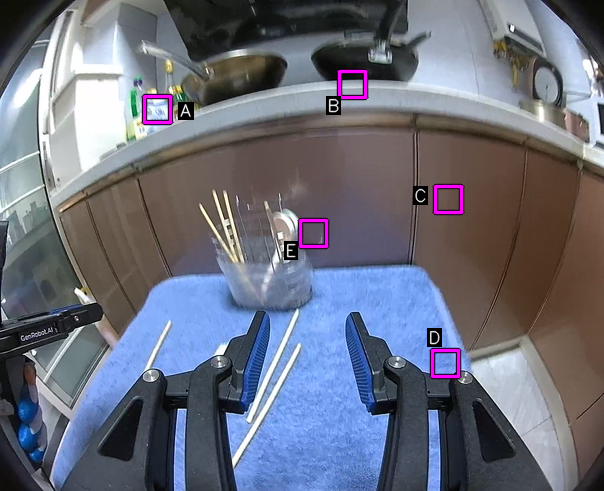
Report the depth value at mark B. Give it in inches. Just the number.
11.3
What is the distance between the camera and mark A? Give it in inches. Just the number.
20.6
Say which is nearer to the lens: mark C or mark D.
mark D
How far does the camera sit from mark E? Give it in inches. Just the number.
17.1
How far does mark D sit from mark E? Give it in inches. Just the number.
12.4
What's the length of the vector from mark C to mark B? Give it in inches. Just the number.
10.6
